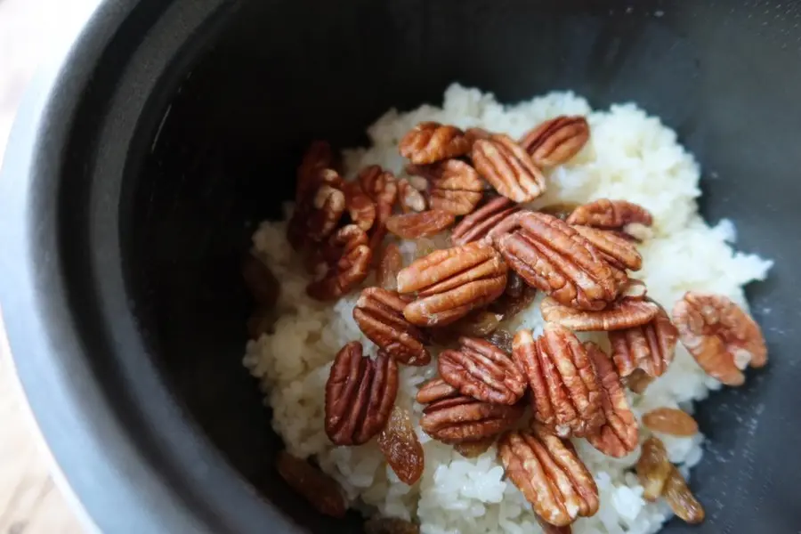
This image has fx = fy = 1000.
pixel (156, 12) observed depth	8.0 in
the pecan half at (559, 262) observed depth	9.2 in
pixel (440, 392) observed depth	9.2 in
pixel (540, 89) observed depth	11.1 in
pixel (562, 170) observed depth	10.4 in
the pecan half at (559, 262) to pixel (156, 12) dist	4.1 in
